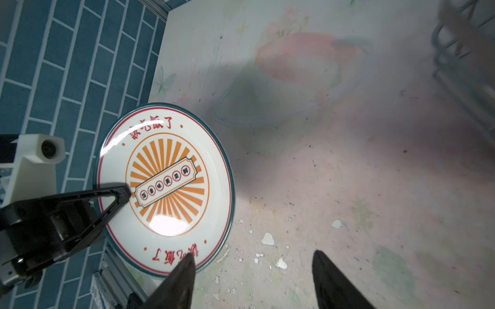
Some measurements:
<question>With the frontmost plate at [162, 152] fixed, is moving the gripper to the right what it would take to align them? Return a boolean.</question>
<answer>false</answer>
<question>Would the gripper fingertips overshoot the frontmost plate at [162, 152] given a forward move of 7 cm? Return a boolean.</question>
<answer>false</answer>
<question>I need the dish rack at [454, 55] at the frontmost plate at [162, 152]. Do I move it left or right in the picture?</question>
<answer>left</answer>
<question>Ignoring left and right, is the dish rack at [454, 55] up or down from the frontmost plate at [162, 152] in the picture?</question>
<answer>up</answer>
